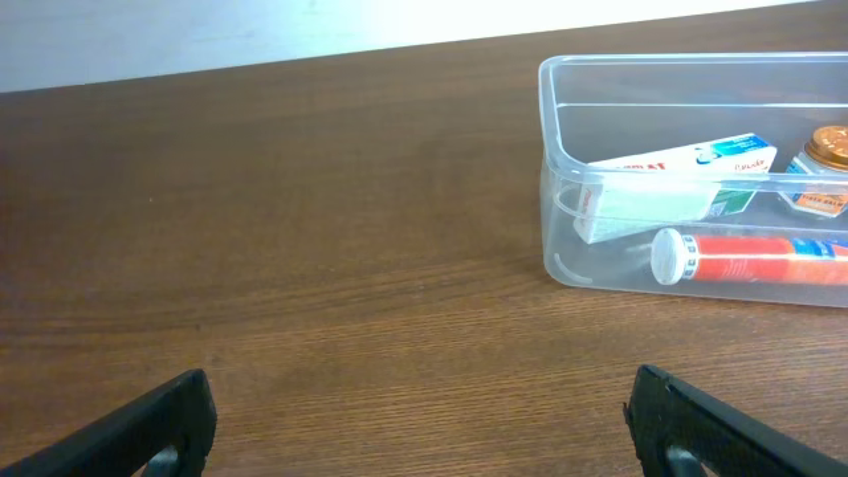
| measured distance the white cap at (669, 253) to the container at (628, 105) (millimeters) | 114 |
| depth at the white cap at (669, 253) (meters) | 0.253 |
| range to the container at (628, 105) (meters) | 0.302 |
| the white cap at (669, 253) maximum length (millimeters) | 33 |
